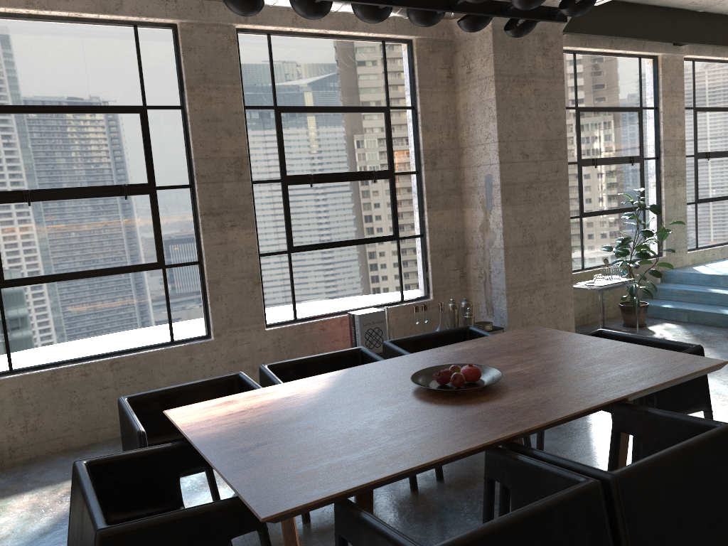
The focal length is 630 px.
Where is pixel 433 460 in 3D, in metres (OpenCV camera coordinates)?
(0.24, 0.65, 2.19)

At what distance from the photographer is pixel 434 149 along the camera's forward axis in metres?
6.21

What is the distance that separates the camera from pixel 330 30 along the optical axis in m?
5.50

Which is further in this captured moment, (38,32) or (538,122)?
(538,122)

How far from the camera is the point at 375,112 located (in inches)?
234

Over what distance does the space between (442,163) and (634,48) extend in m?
3.16

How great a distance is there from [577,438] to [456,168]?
311 cm

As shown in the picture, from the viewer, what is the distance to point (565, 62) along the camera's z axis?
7.13 m

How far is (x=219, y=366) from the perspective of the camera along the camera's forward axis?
17.2 feet

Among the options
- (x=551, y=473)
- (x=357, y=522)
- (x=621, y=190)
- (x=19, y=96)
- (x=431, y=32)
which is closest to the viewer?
(x=357, y=522)

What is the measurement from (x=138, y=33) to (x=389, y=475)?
4.14 metres

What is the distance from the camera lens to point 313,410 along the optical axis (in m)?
2.82

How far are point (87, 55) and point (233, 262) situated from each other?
1.90 m

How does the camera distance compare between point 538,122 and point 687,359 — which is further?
point 538,122

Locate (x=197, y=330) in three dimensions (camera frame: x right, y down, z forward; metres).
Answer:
(-1.38, 0.47, 5.21)

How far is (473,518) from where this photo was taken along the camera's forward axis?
325 centimetres

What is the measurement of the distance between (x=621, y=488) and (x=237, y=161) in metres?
4.04

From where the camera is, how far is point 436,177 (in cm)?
625

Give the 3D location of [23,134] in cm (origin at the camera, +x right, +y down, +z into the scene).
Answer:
(-243, -99, 450)

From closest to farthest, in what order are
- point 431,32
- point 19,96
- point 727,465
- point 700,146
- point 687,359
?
point 727,465, point 687,359, point 19,96, point 431,32, point 700,146

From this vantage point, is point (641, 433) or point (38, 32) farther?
point (38, 32)

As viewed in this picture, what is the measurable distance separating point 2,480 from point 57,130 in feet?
8.10

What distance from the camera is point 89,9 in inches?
179
